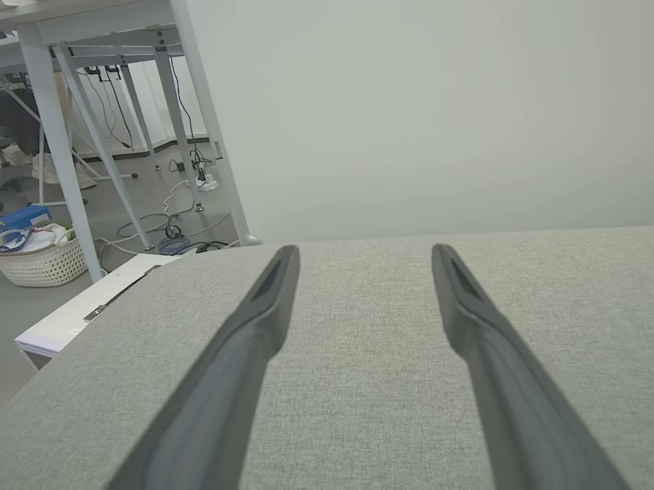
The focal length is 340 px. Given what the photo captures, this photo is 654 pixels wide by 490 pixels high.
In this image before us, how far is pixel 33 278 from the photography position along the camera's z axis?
1203 mm

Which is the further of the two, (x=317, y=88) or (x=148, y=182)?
(x=148, y=182)

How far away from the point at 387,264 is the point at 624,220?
0.561 m

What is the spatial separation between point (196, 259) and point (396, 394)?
1.177 ft

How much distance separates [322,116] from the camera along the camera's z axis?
598 mm

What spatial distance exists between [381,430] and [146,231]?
155.8 cm

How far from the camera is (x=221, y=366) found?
0.219 feet

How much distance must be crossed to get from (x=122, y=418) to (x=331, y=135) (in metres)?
0.515

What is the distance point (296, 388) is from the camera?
0.254 m

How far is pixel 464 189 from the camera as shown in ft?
2.041

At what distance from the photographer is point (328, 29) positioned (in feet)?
1.717

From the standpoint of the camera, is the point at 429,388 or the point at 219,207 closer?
the point at 429,388

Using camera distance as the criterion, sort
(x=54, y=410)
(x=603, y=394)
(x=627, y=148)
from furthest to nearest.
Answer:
(x=627, y=148), (x=54, y=410), (x=603, y=394)

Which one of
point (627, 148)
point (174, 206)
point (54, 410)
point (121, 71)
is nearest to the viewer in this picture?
point (54, 410)

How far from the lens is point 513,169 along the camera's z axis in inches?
23.02

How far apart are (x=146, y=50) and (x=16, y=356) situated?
3.739ft

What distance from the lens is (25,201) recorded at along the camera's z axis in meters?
2.242

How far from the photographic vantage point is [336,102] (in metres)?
0.580

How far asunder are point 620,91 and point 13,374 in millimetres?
1466

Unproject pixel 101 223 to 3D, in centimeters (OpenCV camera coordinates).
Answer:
(-113.5, -11.1, 172.8)

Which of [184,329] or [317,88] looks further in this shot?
[317,88]

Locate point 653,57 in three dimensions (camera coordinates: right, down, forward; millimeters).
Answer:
(515, -296, 455)

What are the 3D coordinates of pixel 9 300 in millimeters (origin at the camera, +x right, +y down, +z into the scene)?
(-1119, 197, 1210)
